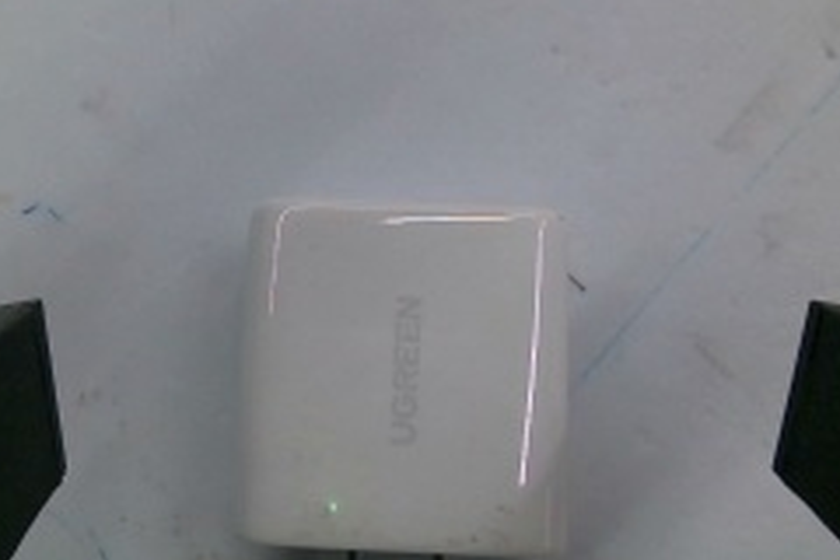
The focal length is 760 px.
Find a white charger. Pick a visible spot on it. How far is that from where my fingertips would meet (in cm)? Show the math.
Where the fingertips would meet: pixel (415, 369), depth ≈ 11.4 cm
White charger: pixel (404, 344), depth ≈ 10.7 cm
Ahead = object depth - fingertip depth = 10.7 - 11.4 = -0.7 cm
Right of the fingertips ≈ -0.2 cm
Down from the fingertips ≈ -0.4 cm
Total distance = √(ahead² + right² + down²) = √((-0.7)² + (-0.2)² + (-0.4)²) = 0.8 cm
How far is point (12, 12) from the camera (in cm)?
14.0
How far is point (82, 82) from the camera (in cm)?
13.7
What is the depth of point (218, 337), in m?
0.130
